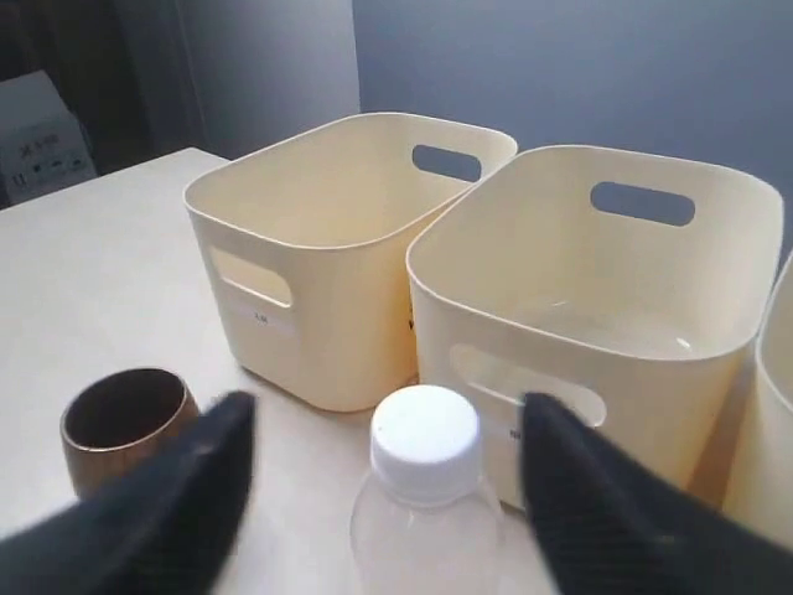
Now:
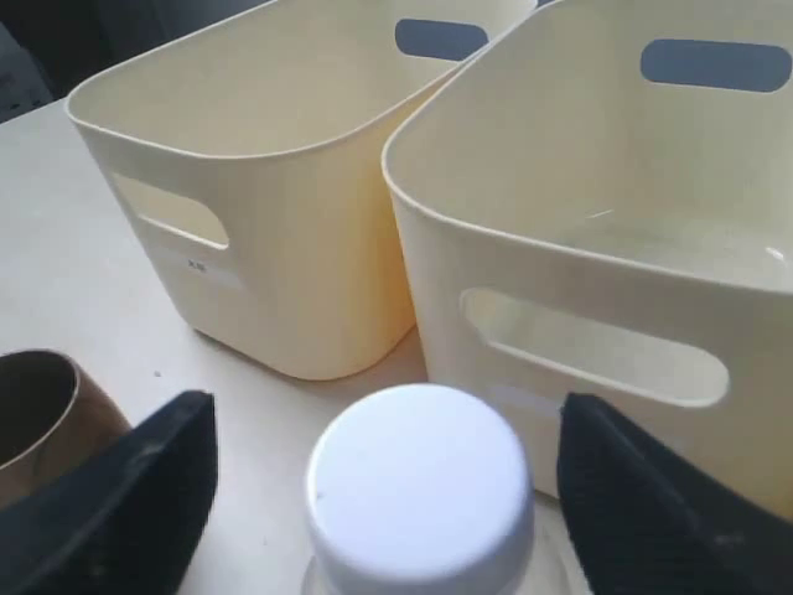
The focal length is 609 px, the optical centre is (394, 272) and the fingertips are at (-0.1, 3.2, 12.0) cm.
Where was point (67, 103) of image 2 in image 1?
[183, 194]
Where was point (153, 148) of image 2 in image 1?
[252, 234]
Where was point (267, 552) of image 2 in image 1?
[298, 532]
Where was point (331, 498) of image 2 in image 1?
[386, 429]
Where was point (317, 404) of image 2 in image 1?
[337, 429]
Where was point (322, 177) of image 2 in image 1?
[365, 265]
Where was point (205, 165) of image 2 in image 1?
[288, 250]
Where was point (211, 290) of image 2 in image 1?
[269, 337]
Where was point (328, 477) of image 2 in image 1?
[383, 419]
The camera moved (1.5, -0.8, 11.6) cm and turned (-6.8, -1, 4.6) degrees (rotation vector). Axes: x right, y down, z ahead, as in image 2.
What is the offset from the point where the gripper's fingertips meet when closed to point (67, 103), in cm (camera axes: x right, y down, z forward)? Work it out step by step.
In image 1: (183, 194)
Lens distortion: small
With the camera's turn undone = (183, 194) rotated by (6.8, 1, -4.6) degrees = (182, 137)
Parallax in x = 182 - 67 = 115 px
Pixels from centre = 182 - 394 = -212 px
Depth = (focal length * move right - pixels from centre * move ahead) / parallax = (609 * 1.5 - (-212) * 11.6) / 115 = (913.5 - (-2459.2)) / 115 = 3372.7 / 115 = 29.3 cm
Right of the camera: about -15.5 cm
Down from the camera: about -8.0 cm
From the fingertips = (right, down, depth) - fingertips = (-15.5, -8.0, 29.3) - (-0.1, 3.2, 12.0) = (-15.4, -11.2, 17.3) cm
If I closed now, would that point be between the fingertips? no
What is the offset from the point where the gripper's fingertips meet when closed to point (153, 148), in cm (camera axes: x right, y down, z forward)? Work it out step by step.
In image 1: (252, 234)
Lens distortion: small
With the camera's turn undone = (252, 234) rotated by (6.8, 1, -4.6) degrees = (256, 172)
Parallax in x = 256 - 153 = 103 px
Pixels from centre = 256 - 394 = -138 px
Depth = (focal length * move right - pixels from centre * move ahead) / parallax = (609 * 1.5 - (-138) * 11.6) / 103 = (913.5 - (-1600.8)) / 103 = 2514.3 / 103 = 24.4 cm
Right of the camera = (x - centre x) * depth / focal length = (153 - 394) * 24.4 / 609 = -9.7 cm
Down from the camera = (y - centre y) * depth / focal length = (148 - 272) * 24.4 / 609 = -5.0 cm
From the fingertips = (right, down, depth) - fingertips = (-9.7, -5.0, 24.4) - (-0.1, 3.2, 12.0) = (-9.6, -8.2, 12.4) cm
If I closed now, would that point be between the fingertips? no
